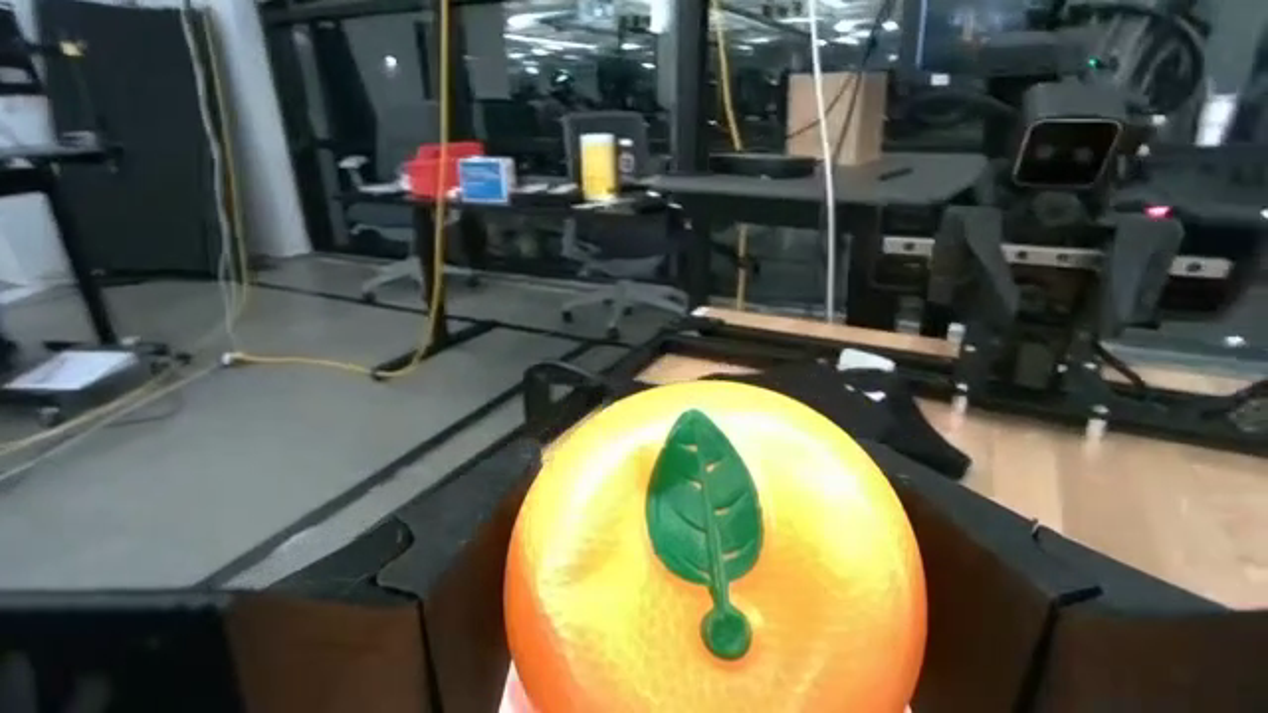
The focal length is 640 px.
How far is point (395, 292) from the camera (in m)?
3.926
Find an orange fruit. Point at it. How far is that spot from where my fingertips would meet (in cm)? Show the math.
Where the fingertips would meet: pixel (699, 475), depth ≈ 11.0 cm
Orange fruit: pixel (738, 611), depth ≈ 6.8 cm
Forward = object depth - fingertip depth = 6.8 - 11.0 = -4.2 cm
Right of the fingertips ≈ 0.0 cm
Down from the fingertips ≈ 0.7 cm
Distance = sqrt(forward^2 + right^2 + down^2) = sqrt((-4.2)^2 + 0.0^2 + 0.7^2) = 4.3 cm
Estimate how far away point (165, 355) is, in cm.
282.7
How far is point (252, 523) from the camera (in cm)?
181.5
